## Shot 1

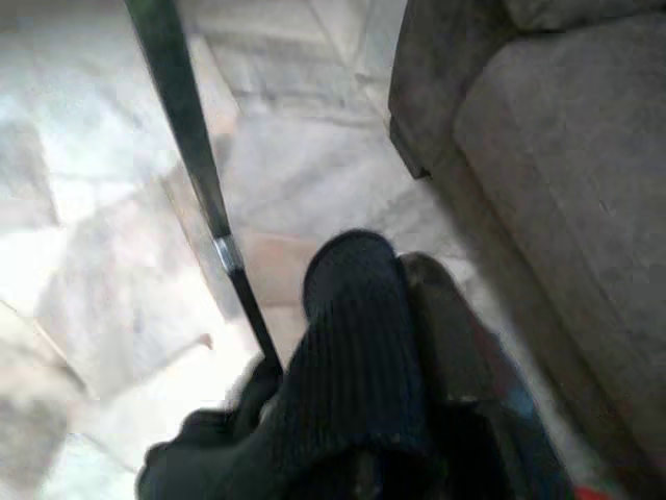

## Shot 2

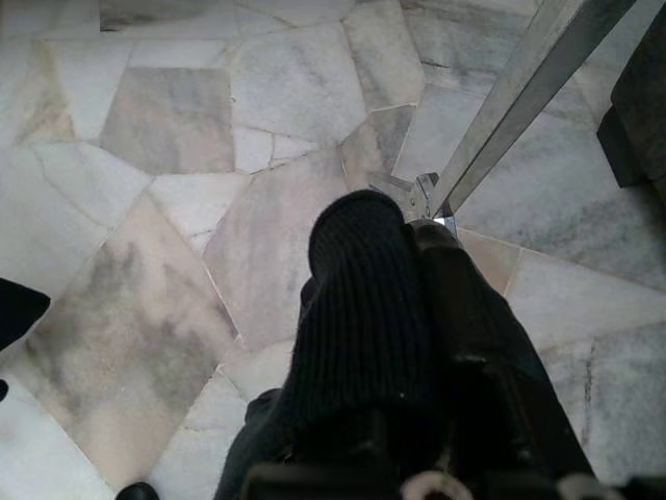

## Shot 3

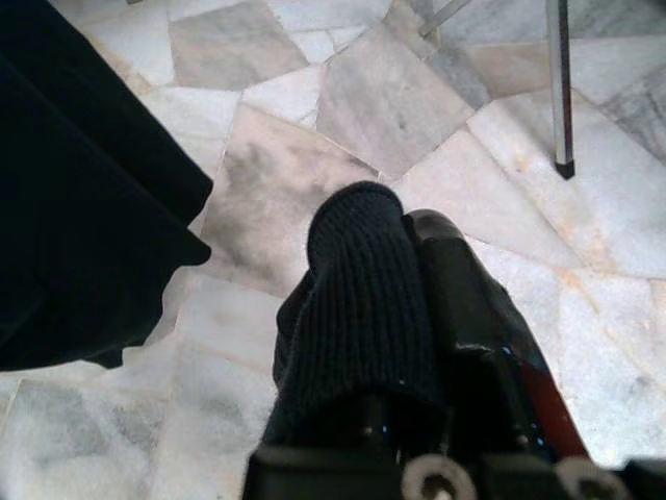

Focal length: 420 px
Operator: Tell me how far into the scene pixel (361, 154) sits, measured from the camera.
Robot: 82.2 cm
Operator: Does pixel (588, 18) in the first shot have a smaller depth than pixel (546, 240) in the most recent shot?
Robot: yes
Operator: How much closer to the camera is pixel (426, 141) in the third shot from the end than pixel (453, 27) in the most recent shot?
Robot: 19.1 cm
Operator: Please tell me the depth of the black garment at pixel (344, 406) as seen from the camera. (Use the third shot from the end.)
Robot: 6.9 cm
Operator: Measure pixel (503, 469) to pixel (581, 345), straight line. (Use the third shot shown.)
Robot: 72.6 cm
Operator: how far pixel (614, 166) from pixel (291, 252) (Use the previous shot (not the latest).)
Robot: 60.7 cm
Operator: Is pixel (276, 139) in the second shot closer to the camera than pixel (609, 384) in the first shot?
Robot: no
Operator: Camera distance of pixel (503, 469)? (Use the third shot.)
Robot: 6.0 cm
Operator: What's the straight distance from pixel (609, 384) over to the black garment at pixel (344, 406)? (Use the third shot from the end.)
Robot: 55.4 cm
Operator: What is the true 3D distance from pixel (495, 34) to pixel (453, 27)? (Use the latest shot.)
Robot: 9.3 cm
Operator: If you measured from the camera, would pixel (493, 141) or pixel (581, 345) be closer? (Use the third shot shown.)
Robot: pixel (581, 345)
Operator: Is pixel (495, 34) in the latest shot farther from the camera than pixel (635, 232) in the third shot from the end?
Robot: yes
